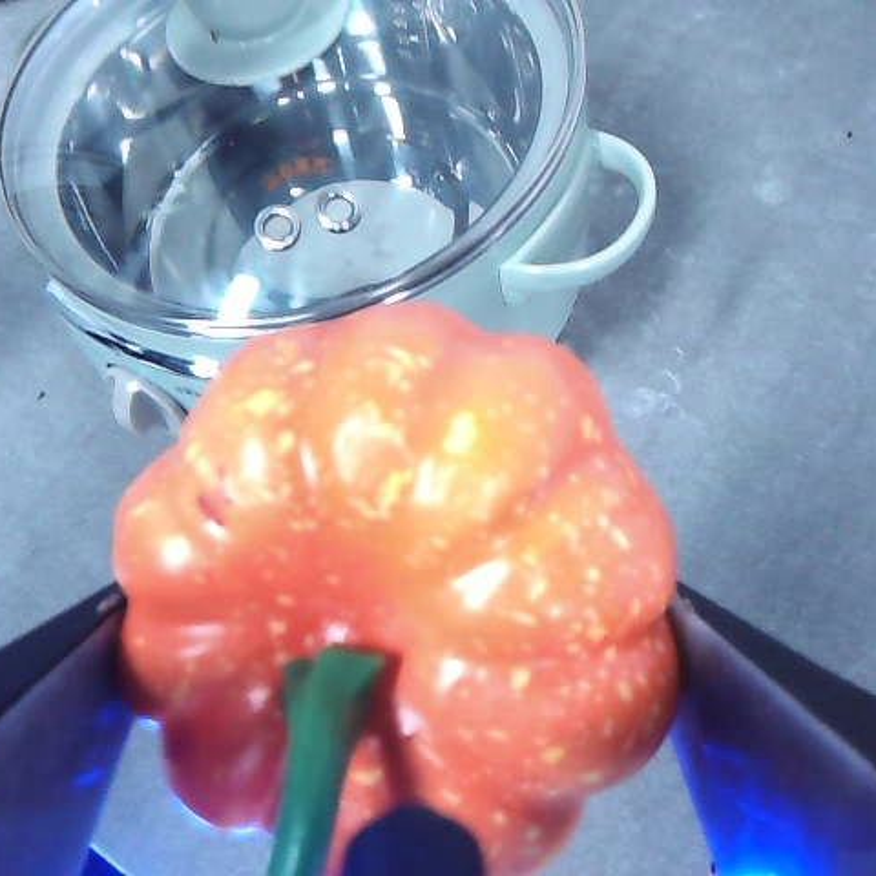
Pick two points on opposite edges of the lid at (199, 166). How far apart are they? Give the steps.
True size ≈ 22.6 cm
Edges: (0, 166), (557, 166)
Size in the image = 557 - 0 = 557 px
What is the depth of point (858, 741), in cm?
8.7
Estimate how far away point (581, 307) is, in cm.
43.2
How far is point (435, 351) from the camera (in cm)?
10.4
